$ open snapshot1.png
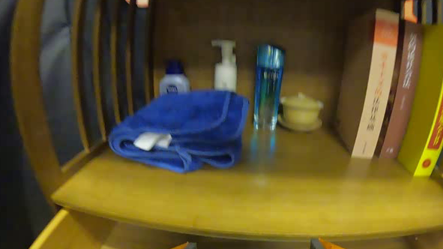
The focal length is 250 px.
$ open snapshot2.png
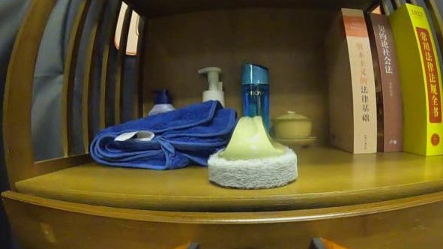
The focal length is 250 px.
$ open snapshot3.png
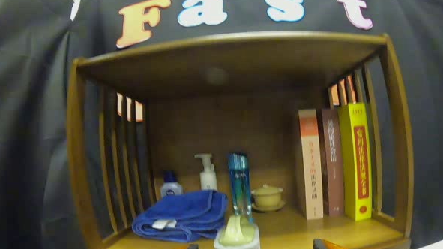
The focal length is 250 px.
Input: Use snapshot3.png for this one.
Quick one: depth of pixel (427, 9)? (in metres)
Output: 0.995 m
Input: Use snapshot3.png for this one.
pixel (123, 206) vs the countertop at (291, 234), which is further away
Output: Pixel (123, 206)
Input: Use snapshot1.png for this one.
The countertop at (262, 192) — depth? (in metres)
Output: 0.276 m
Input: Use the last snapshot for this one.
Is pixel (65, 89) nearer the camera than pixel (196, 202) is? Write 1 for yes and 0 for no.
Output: 0
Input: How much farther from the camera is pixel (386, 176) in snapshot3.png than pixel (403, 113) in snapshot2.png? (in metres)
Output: 0.505 m
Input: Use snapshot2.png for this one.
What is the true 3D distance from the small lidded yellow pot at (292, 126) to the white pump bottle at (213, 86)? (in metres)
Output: 0.191 m
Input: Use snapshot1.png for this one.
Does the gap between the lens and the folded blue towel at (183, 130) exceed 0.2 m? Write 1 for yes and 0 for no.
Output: 1
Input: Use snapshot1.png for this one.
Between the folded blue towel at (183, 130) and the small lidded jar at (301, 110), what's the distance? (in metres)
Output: 0.235 m
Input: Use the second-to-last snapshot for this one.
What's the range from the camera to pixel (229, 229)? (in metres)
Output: 0.138 m
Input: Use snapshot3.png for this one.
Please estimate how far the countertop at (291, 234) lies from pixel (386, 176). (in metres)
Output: 0.678 m
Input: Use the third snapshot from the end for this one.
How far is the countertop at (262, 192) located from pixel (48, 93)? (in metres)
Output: 0.878 m
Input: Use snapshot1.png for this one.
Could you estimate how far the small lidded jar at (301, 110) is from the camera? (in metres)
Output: 0.444 m
